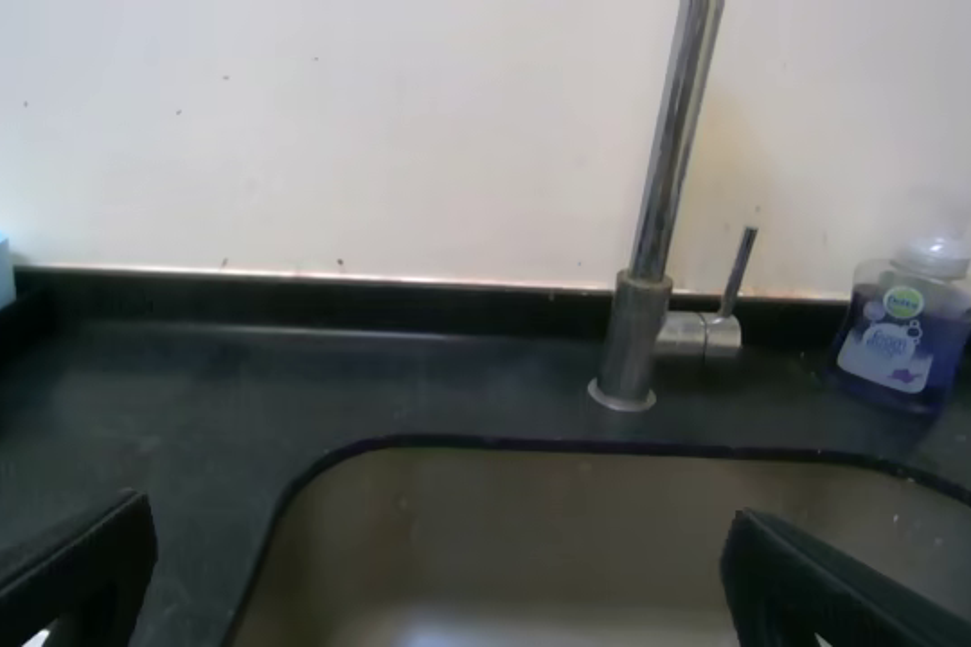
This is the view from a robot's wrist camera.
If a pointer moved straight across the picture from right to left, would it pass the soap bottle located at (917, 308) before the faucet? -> yes
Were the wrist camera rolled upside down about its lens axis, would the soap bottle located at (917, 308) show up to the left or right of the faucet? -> left
